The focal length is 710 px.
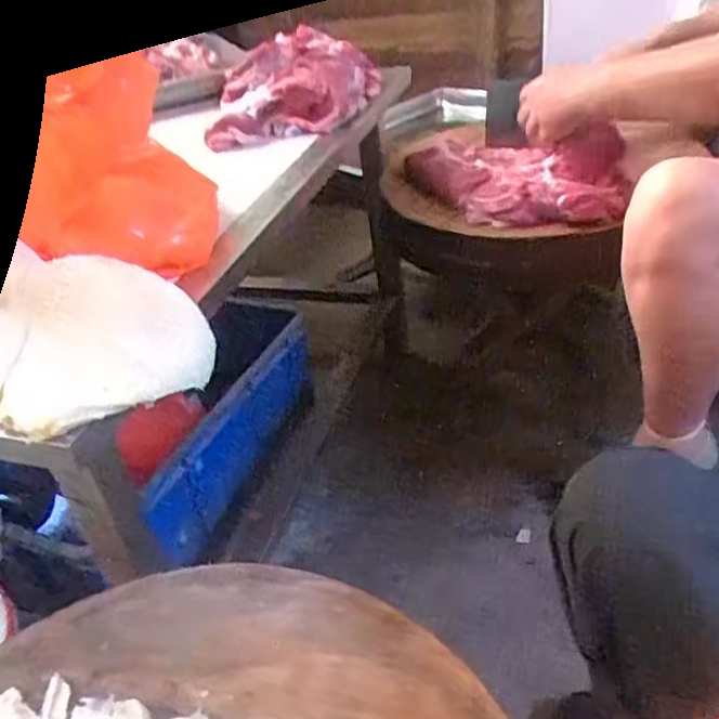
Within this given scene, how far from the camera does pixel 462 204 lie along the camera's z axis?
902 millimetres

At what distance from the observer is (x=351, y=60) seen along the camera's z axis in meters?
0.890

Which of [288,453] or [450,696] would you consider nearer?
[450,696]

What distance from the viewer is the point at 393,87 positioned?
3.101 feet

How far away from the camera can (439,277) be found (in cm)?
103.1

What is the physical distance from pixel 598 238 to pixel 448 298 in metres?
0.263

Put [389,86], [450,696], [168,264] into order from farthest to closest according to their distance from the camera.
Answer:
[389,86] → [168,264] → [450,696]

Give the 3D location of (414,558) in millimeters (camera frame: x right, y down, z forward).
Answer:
(81, 294, 1045)

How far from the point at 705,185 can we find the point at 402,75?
17.17 inches

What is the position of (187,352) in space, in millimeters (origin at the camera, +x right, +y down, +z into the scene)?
(-122, -5, 500)

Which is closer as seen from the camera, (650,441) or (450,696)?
(450,696)

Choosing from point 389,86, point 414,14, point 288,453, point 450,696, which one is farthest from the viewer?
point 414,14

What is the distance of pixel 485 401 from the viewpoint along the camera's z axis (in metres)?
1.137

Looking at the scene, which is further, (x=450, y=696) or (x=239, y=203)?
(x=239, y=203)

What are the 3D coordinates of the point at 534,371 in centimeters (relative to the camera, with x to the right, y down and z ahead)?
(27.1, 1.9, 109.4)

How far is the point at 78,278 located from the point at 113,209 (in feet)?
0.386

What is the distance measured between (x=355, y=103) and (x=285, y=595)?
63.7cm

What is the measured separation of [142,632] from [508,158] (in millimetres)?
726

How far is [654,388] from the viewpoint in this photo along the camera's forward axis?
2.845 feet

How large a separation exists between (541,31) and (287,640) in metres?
1.184

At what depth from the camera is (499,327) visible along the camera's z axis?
1.093 metres

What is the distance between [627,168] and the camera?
950 mm

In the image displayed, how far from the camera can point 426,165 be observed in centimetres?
96.7
